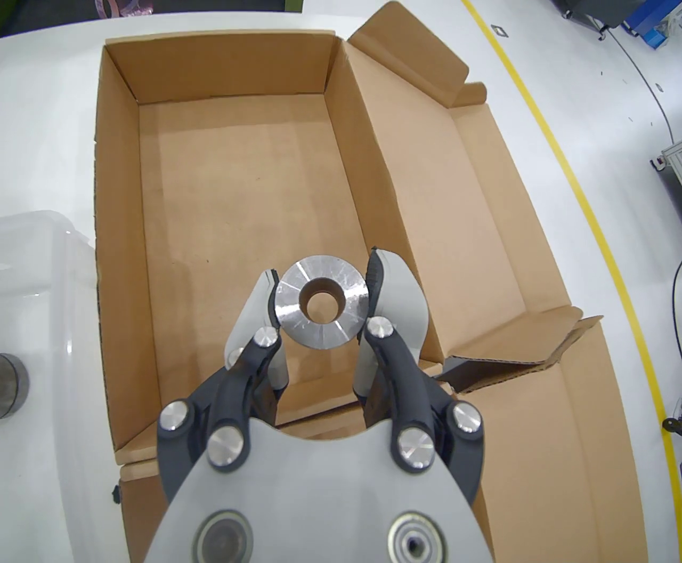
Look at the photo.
**Question:** The point at (74, 297) vs the point at (574, 31), which is nearer the lens?
(A) the point at (574, 31) (B) the point at (74, 297)
**Answer:** (B)

**Question:** How do the point at (582, 80) and the point at (172, 181) compare, which is closer to the camera?
(A) the point at (172, 181) (B) the point at (582, 80)
**Answer:** (A)

**Question:** What's the distance between the point at (483, 101) and the point at (584, 121)?
(A) 1.97 meters (B) 3.36 meters
**Answer:** (A)

**Question:** Tell me how far into the scene the point at (483, 101) sits, measured from the camera.
(A) 0.95 meters (B) 1.55 meters (C) 0.59 meters (D) 0.36 meters
**Answer:** (D)

**Question:** The point at (574, 31) and the point at (74, 297): distance?
(A) 7.42 meters (B) 3.56 meters (C) 10.72 meters (D) 5.14 meters
**Answer:** (B)

**Question:** How far does the camera sit from the point at (462, 26)?
(A) 1.43 meters (B) 0.50 meters (C) 0.71 meters (D) 1.01 meters
**Answer:** (A)

